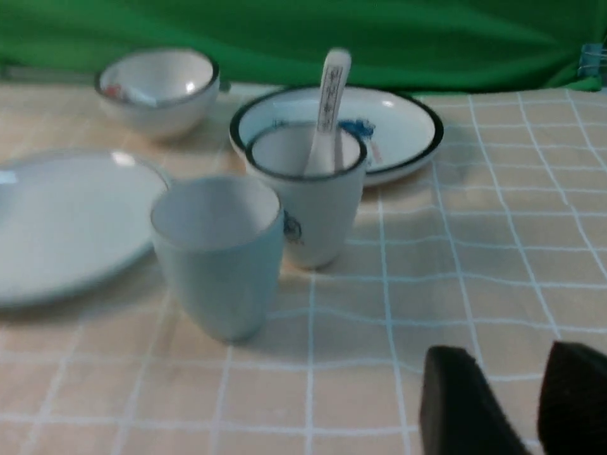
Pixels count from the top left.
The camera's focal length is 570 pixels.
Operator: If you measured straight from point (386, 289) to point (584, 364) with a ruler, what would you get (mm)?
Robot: 271
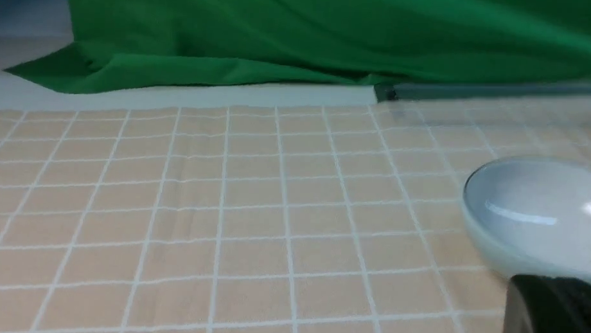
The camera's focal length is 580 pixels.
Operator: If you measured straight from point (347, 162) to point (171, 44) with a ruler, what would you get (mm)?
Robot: 264
